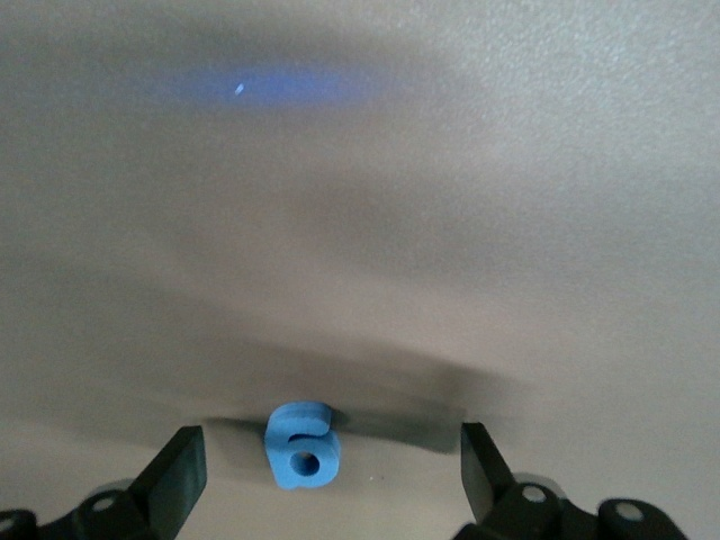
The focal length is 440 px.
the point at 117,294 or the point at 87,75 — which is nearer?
the point at 87,75

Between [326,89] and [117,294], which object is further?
[117,294]

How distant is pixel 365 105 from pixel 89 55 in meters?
0.066

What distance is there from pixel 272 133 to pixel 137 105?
3.3 centimetres

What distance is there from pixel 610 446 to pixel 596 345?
0.045 m

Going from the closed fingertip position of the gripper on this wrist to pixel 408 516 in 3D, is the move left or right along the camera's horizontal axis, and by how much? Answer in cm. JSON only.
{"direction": "right", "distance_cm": 2.9}

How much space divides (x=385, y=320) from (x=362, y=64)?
2.75 inches

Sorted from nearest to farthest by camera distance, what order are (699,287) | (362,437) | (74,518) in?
(74,518) < (699,287) < (362,437)

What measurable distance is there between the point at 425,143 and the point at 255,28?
4.8 centimetres

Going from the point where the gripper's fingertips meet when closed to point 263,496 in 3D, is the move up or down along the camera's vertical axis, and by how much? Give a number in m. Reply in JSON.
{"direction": "down", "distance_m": 0.026}

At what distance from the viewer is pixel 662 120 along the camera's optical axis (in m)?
0.107

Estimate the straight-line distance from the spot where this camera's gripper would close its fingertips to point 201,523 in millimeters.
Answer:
67

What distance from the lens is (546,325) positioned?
132 millimetres

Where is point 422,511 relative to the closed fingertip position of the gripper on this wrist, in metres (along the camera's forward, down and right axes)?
(0.003, 0.033, 0.034)

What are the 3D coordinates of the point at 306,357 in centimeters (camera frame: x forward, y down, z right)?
(13.7, 2.7, -1.8)

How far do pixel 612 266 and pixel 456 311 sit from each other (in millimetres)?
46

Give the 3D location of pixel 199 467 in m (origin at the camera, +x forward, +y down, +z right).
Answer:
(0.144, 0.065, -0.054)

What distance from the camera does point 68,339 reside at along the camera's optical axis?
0.135 metres

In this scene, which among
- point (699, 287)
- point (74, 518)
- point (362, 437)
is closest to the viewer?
point (74, 518)

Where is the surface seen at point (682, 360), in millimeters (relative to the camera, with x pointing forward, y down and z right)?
(137, 28, 101)

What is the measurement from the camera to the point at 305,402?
144 mm

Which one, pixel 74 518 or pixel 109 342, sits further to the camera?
pixel 109 342

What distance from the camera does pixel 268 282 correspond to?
0.414ft

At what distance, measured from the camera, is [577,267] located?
0.123 meters

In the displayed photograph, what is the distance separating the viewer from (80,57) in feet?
0.334

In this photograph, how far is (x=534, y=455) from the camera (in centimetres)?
15.4

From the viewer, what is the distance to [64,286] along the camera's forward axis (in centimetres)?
12.7
